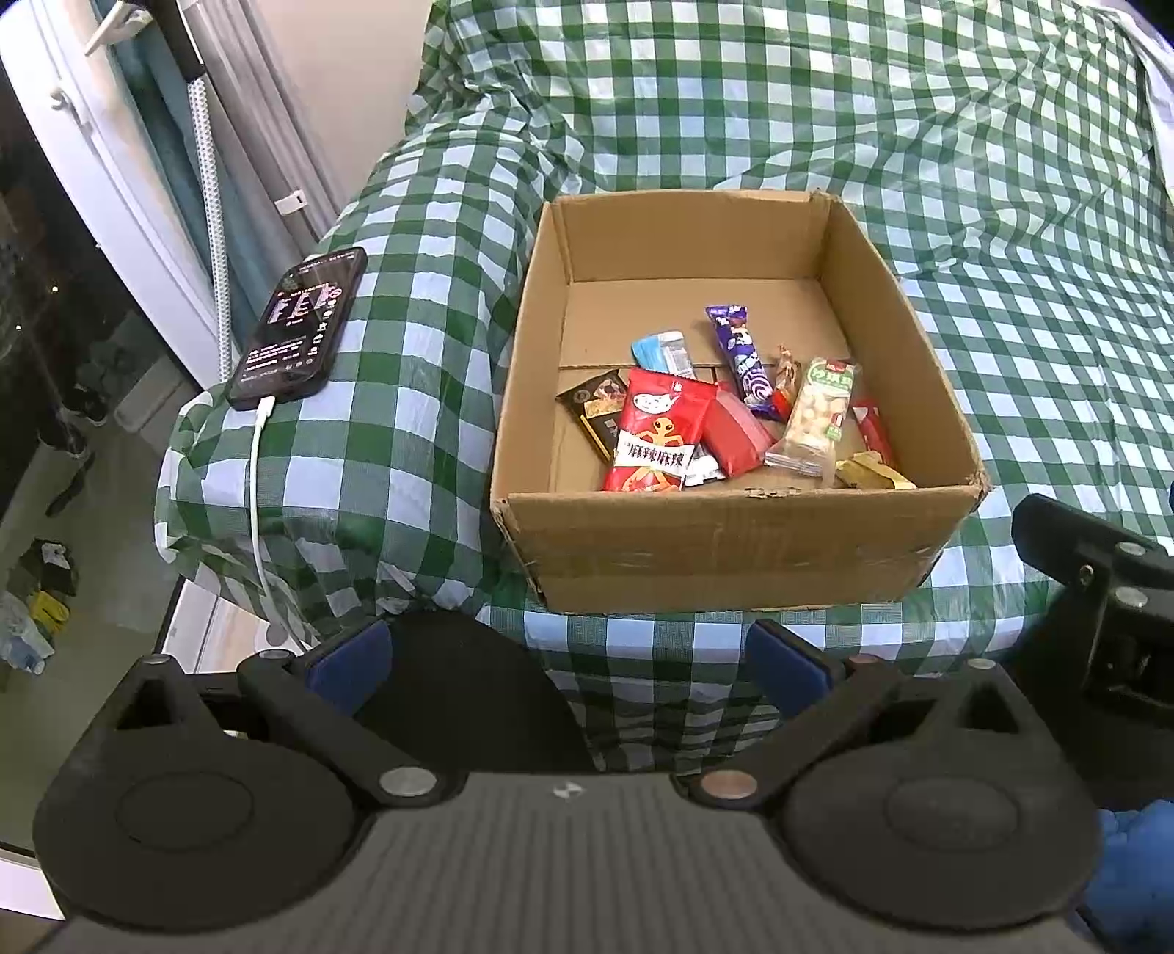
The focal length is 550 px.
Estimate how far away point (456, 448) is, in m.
0.36
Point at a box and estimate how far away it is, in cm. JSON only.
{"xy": [625, 266], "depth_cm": 51.2}
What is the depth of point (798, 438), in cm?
35.3
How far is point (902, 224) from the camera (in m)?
0.54
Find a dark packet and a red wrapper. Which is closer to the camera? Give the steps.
Dark packet: pixel (596, 402), depth ≈ 41.3 cm
Red wrapper: pixel (662, 419), depth ≈ 37.2 cm
Compare the depths: 37.2 < 41.3
Closer to the camera: red wrapper
